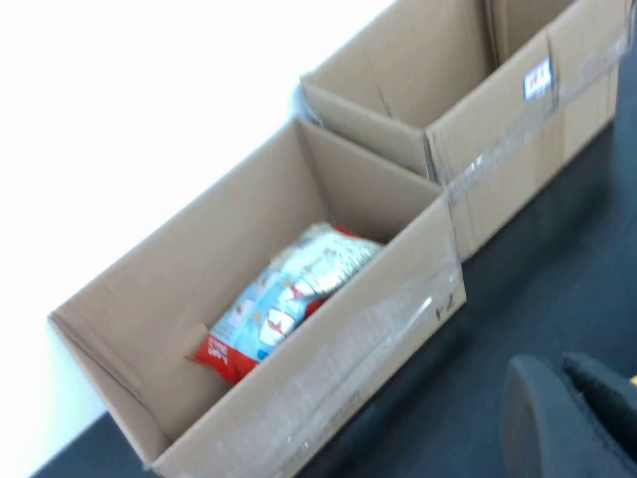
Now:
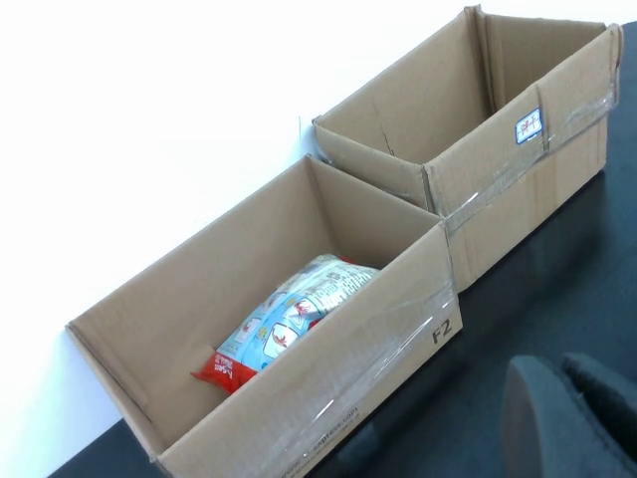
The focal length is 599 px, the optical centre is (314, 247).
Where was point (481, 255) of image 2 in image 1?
[485, 221]
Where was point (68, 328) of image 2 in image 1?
[50, 318]
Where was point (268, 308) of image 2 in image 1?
[261, 288]
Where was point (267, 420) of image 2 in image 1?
[265, 417]
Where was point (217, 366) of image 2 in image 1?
[211, 351]
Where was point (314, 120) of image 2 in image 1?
[301, 78]
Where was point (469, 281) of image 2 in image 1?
[472, 250]
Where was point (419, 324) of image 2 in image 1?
[422, 303]
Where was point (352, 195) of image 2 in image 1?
[346, 161]
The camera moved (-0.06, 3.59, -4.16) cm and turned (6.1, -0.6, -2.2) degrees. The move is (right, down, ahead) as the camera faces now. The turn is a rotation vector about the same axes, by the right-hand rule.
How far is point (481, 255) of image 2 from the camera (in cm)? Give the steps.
In image 1: (485, 221)
Lens distortion: small
Corrected for the turn = (485, 221) rotated by (-6.1, 0.6, 2.2) degrees = (492, 292)
Shift in y = 292 - 255 = 37 px
Pixels from centre = 292 - 247 = 45 px
Depth = (focal length · move down - pixels from centre · move ahead) / shift = (599 · 3.59 - 45 · (-4.16)) / 37 = (2150.41 - (-187.2)) / 37 = 2337.61 / 37 = 63.2 cm
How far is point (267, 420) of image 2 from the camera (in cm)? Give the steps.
In image 1: (265, 417)
Lens distortion: small
Corrected for the turn = (265, 417) rotated by (-6.1, 0.6, 2.2) degrees = (262, 486)
Shift in y = 486 - 420 = 66 px
Pixels from centre = 486 - 247 = 239 px
Depth = (focal length · move down - pixels from centre · move ahead) / shift = (599 · 3.59 - 239 · (-4.16)) / 66 = (2150.41 - (-994.24)) / 66 = 3144.65 / 66 = 47.6 cm
